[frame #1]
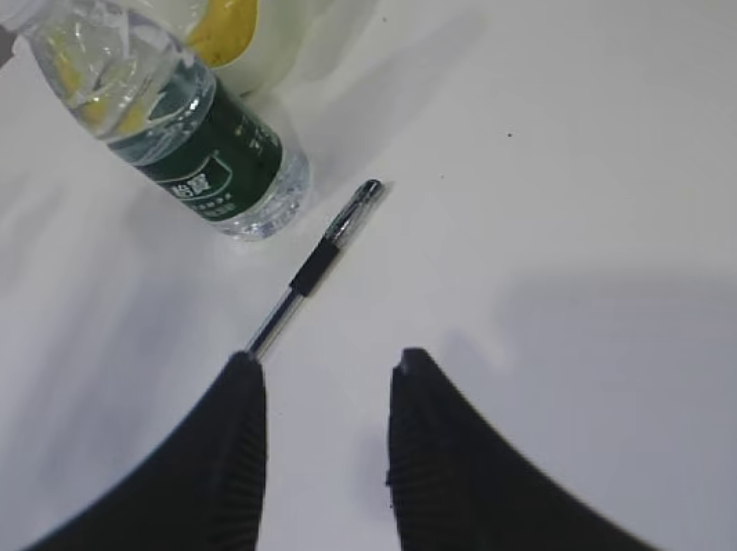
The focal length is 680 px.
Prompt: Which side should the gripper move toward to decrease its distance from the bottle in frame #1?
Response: left

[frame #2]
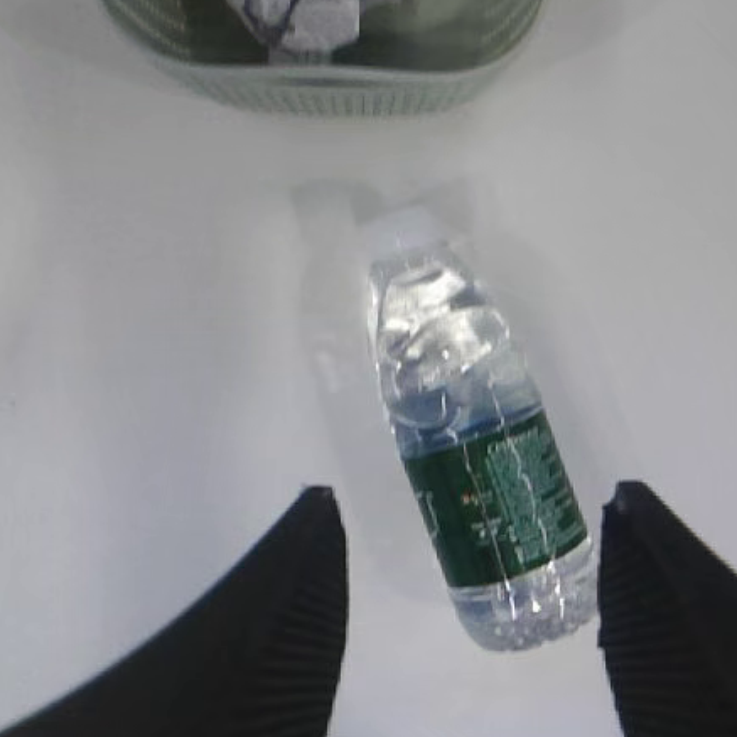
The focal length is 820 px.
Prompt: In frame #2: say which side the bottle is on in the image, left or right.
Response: right

